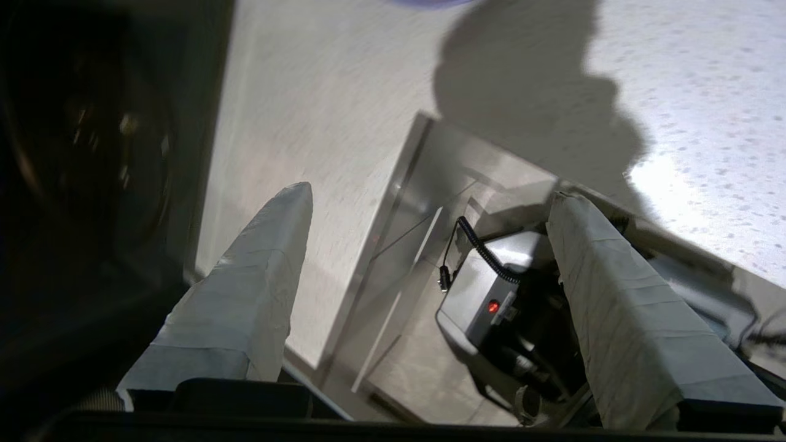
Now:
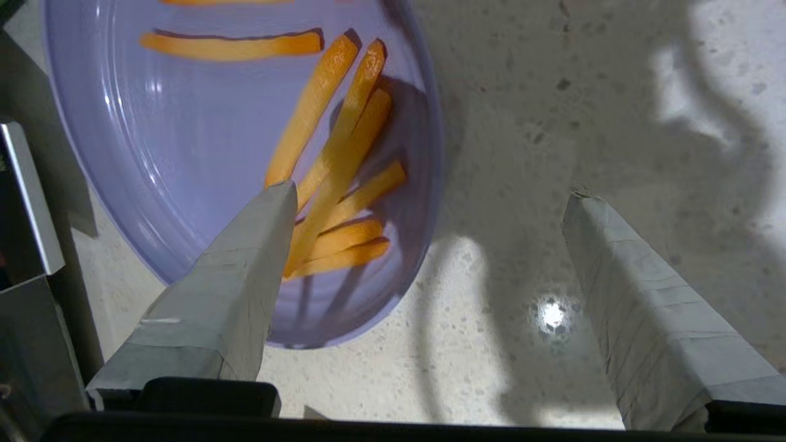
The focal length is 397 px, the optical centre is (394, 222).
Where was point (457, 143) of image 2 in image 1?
out of view
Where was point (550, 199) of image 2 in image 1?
out of view
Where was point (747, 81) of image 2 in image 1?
out of view
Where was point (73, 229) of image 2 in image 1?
out of view
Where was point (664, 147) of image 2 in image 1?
out of view
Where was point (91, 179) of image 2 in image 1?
out of view
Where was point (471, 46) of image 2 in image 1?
out of view
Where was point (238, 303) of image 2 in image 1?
on the gripper
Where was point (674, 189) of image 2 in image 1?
out of view
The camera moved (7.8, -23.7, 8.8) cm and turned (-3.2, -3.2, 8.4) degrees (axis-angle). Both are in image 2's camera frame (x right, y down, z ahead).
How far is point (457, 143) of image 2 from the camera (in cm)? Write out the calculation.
Same point in image 1: out of view, so can't triangulate
Depth by eye ≈ 14.5 cm
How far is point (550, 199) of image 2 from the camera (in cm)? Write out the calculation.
Same point in image 1: out of view, so can't triangulate
Depth by eye ≈ 13.9 cm
